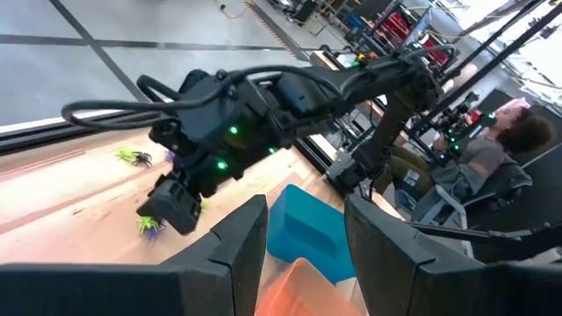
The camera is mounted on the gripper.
From the camera's point of view, which is nearer: the spot at pixel (292, 269) or the spot at pixel (206, 183)?
spot at pixel (206, 183)
Tell me the distance from the viewpoint to the spot at pixel (439, 118). Measure in inches. Just the number.
73.9
In this image, which is closer: the spot at pixel (270, 269) or the spot at pixel (144, 236)?
spot at pixel (144, 236)
